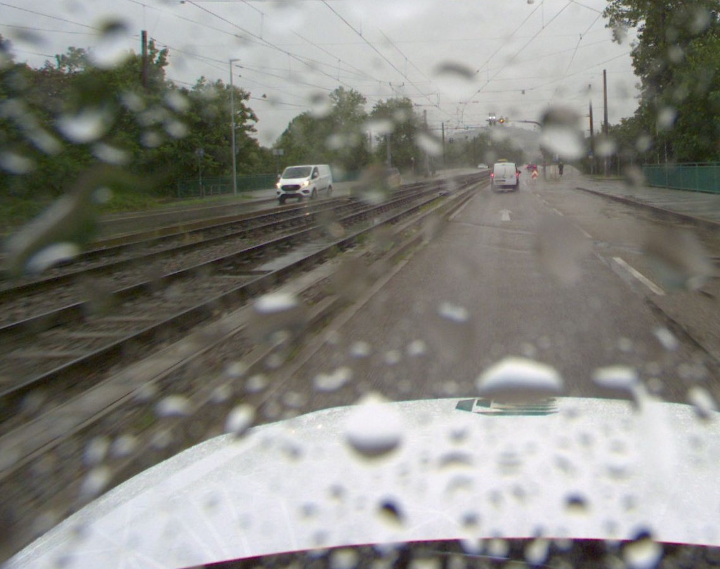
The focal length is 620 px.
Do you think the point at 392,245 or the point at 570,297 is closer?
the point at 570,297

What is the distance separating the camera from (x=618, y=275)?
8.01 metres

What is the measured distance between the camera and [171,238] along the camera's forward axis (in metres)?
16.1

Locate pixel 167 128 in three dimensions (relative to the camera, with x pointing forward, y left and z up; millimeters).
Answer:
(40857, 11596, 9760)

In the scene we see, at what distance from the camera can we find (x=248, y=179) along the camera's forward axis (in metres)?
54.7

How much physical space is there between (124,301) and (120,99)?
116ft

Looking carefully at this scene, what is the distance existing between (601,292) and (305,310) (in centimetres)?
342

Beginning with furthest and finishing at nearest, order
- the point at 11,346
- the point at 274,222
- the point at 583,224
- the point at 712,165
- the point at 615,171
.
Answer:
the point at 615,171 → the point at 712,165 → the point at 274,222 → the point at 583,224 → the point at 11,346

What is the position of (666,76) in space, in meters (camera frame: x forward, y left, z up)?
(31.12, -17.41, 11.42)

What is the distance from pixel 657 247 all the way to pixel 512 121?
43007mm

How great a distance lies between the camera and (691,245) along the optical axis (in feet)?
33.7

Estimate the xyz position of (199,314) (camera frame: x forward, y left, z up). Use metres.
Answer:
(7.29, 1.61, -0.25)

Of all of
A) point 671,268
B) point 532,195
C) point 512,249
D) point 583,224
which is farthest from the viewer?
point 532,195

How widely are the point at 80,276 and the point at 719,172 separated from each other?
70.1ft

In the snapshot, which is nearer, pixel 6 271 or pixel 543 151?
pixel 6 271

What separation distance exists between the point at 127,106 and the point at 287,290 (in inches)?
1456

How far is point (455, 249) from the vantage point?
11.3m

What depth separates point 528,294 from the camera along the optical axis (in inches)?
281

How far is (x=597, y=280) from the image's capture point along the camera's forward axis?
770 centimetres

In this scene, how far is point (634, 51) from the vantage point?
40490mm

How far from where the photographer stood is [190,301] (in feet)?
27.6

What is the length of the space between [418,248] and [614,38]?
121 feet

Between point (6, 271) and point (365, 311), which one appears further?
point (6, 271)
